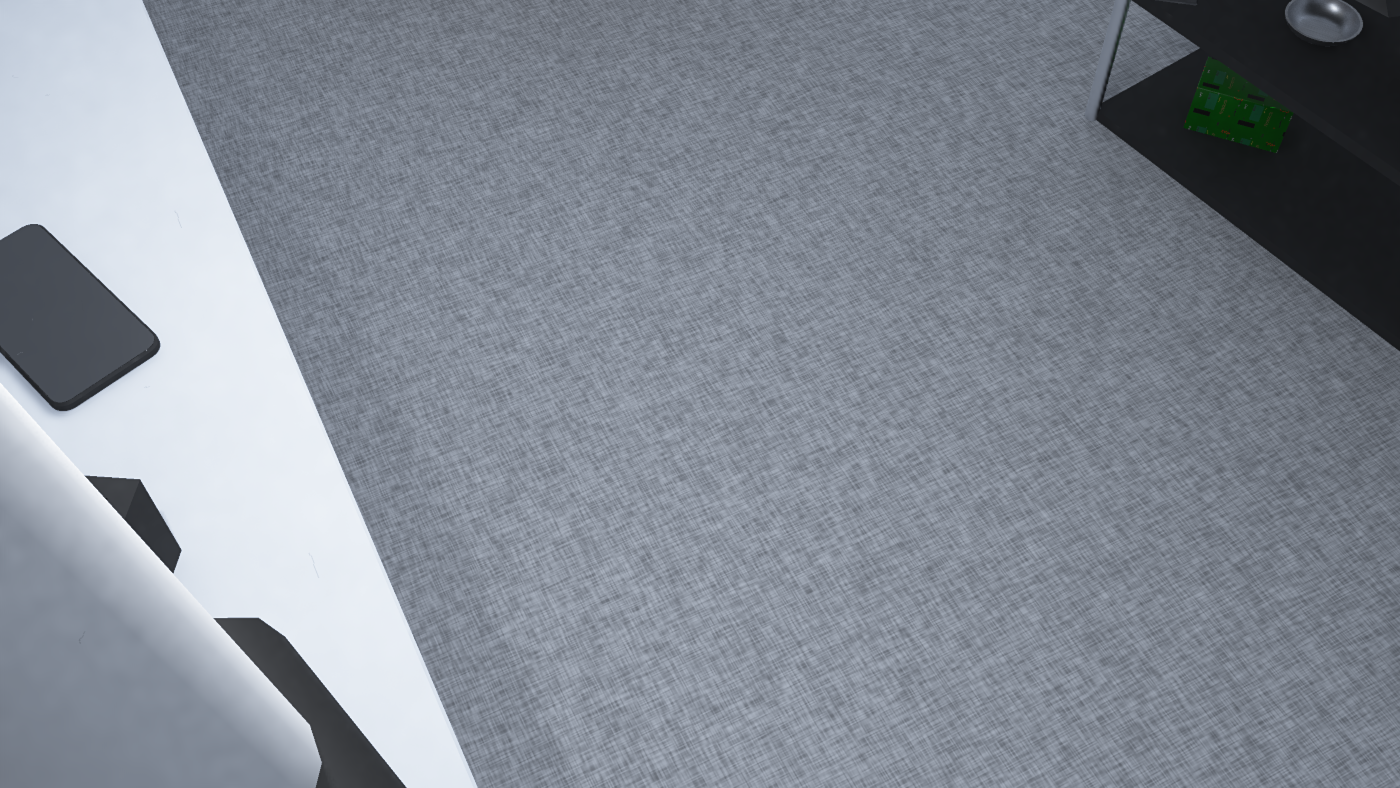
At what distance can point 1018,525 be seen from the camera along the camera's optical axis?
1.560 meters

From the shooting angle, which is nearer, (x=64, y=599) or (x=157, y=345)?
(x=64, y=599)

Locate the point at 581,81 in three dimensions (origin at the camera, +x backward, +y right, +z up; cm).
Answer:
(-201.0, -16.8, 44.2)

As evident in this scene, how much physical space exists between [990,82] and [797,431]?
2.198 ft

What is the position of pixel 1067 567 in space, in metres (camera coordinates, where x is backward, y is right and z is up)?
(-1.527, 0.395, -0.187)

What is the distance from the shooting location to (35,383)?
900 millimetres

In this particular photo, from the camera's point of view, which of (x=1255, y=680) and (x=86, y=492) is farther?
(x=1255, y=680)

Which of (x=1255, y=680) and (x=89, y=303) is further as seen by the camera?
(x=1255, y=680)

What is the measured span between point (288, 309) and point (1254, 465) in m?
1.162

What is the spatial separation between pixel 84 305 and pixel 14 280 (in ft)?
0.189

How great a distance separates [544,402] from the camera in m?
1.669

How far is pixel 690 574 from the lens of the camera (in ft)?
5.011

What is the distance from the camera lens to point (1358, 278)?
175.0 cm

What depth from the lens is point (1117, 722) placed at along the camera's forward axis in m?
1.420

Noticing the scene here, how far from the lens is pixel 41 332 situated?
0.925m

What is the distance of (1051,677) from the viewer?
145.0 cm

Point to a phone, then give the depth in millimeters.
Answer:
(64, 321), 930 millimeters

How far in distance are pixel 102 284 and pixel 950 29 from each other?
4.694ft
